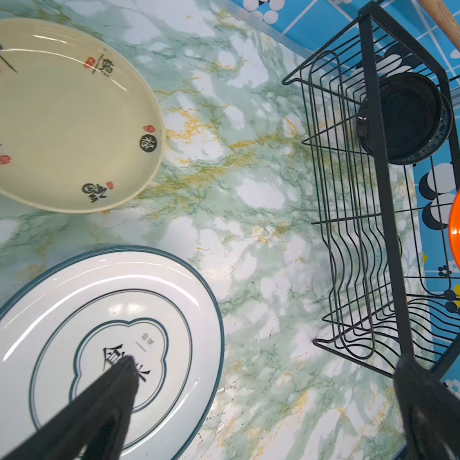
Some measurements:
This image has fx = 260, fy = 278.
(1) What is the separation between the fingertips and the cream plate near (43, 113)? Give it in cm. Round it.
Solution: roughly 27 centimeters
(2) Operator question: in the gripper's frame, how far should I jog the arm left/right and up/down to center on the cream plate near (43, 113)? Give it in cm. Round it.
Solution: left: 19 centimeters; up: 6 centimeters
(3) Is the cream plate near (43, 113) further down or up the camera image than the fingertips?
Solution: up
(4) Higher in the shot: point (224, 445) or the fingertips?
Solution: the fingertips
